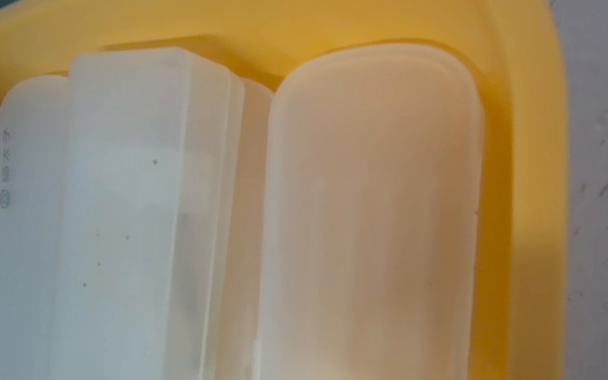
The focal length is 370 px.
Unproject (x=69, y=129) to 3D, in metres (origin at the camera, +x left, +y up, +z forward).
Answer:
(0.094, 0.022, 0.176)

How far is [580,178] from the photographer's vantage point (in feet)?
0.353

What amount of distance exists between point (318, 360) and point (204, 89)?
93 millimetres

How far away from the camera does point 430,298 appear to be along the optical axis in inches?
4.06

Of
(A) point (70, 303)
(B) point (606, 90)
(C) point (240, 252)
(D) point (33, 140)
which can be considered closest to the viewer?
(B) point (606, 90)

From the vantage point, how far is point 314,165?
127 mm

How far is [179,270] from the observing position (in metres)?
0.135

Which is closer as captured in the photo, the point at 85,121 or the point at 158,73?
the point at 158,73

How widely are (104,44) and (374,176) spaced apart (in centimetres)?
11.9

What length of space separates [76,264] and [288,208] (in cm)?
9.5

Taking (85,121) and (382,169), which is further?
(85,121)

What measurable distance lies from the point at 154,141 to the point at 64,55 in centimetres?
7.0

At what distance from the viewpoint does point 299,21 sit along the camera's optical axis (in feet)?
0.389

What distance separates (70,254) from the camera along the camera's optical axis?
0.554ft

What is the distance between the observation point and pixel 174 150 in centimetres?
13.7

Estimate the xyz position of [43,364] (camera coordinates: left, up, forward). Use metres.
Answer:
(0.117, -0.076, 0.187)

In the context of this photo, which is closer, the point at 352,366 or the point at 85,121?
the point at 352,366

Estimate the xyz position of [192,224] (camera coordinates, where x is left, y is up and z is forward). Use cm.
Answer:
(3.7, -1.2, 13.6)

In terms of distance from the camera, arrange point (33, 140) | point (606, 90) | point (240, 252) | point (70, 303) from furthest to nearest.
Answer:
1. point (33, 140)
2. point (70, 303)
3. point (240, 252)
4. point (606, 90)

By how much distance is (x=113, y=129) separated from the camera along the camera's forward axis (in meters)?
0.158

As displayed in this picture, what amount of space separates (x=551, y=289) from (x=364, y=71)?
0.273 ft

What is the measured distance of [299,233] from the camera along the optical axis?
0.128 meters

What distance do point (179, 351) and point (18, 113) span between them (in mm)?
145
